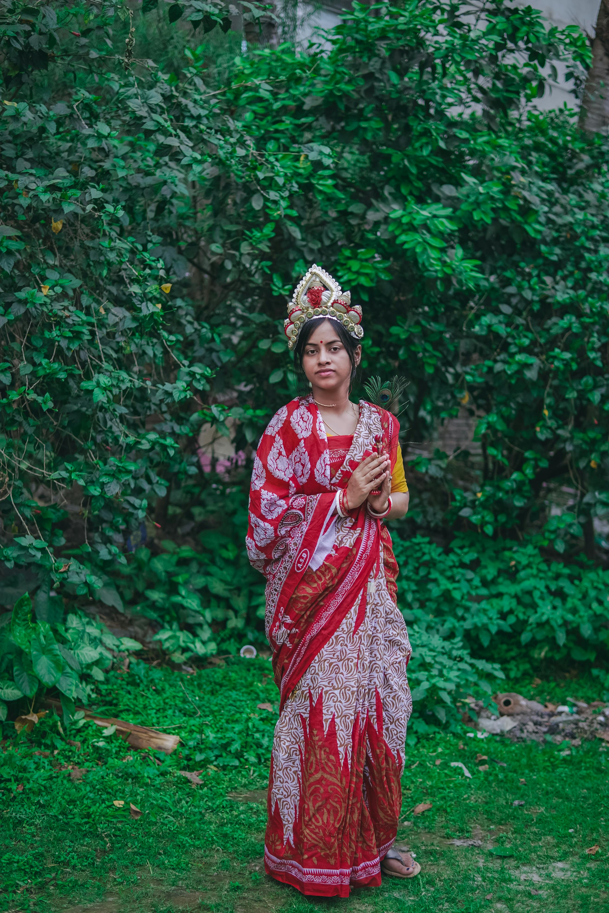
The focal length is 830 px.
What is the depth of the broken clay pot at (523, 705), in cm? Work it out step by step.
Opposite edges: (498, 708), (546, 708)
True size ≈ 27.7 cm
Apparent size = 546 − 498 = 48 px
Distance from the camera = focal length × true size ÷ apparent size = 830 × 27.7 ÷ 48 = 479.0 cm
